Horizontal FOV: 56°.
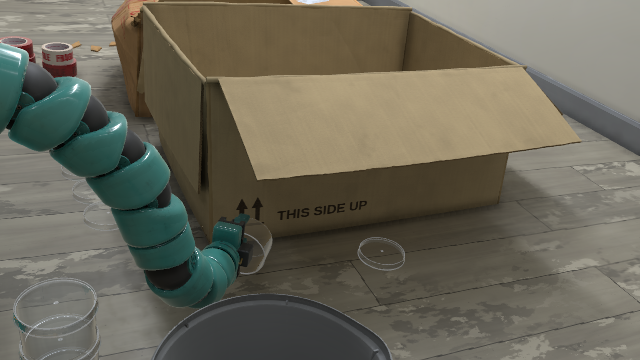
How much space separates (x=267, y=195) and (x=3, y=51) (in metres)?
0.70

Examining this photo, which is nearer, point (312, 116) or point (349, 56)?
point (312, 116)

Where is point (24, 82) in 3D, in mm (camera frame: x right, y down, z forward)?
(-329, -108, 665)

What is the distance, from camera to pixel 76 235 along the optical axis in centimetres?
127.7

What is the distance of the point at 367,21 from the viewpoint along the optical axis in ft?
5.95

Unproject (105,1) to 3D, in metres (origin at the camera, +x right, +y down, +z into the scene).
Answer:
(-1.055, -0.878, 2.943)

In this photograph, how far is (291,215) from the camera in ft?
4.41

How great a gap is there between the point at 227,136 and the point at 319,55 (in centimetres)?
70.6

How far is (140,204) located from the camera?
2.491 ft

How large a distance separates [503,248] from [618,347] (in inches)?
13.49

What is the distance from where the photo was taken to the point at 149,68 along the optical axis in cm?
151.5

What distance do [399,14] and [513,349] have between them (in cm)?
110.1

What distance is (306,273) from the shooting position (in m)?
1.26

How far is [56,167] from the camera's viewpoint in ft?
4.96

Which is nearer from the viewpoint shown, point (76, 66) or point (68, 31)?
point (76, 66)

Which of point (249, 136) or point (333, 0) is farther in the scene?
point (333, 0)

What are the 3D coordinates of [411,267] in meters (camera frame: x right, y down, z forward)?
(0.203, 0.194, 1.328)

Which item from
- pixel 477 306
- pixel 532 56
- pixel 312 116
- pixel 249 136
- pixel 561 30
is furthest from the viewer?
pixel 532 56

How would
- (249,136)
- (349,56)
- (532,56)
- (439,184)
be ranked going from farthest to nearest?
1. (532,56)
2. (349,56)
3. (439,184)
4. (249,136)

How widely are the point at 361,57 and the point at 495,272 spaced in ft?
2.71

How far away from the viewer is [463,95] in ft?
4.22

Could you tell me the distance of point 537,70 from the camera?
8.087 feet

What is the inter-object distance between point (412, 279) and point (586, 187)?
0.81 metres
